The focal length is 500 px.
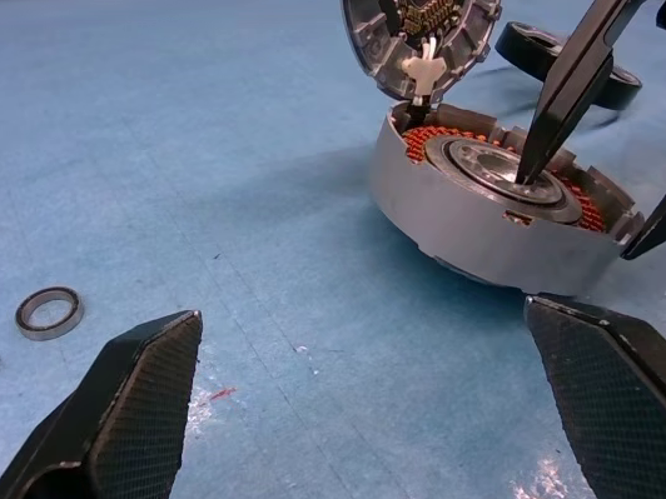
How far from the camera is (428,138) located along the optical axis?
0.630 ft

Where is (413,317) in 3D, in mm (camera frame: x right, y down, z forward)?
(28, 24, 173)

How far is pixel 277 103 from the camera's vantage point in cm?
28.0

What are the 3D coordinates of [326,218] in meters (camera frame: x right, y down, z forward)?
(-0.003, -0.013, 0.208)

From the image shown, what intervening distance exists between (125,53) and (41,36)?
6.7 cm

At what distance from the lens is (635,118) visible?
0.981ft

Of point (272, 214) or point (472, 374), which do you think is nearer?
point (472, 374)

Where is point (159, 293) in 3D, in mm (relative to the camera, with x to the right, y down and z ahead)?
(-61, 16, 173)

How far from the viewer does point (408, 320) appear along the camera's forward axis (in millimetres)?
172

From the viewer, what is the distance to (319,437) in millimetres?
139

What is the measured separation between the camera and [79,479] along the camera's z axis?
0.059 metres

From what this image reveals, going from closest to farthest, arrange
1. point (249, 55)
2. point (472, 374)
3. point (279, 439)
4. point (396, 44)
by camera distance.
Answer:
point (279, 439)
point (472, 374)
point (396, 44)
point (249, 55)

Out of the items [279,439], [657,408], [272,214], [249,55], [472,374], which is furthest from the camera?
[249,55]

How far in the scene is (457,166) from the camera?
0.580 feet

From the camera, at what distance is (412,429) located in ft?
0.469

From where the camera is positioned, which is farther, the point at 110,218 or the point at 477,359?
the point at 110,218

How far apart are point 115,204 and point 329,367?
4.66 inches

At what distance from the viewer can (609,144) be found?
0.275 m

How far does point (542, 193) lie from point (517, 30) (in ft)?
0.546

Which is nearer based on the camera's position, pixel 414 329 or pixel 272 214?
pixel 414 329

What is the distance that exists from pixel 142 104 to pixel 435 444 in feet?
0.760

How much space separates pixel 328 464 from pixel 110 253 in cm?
11.4
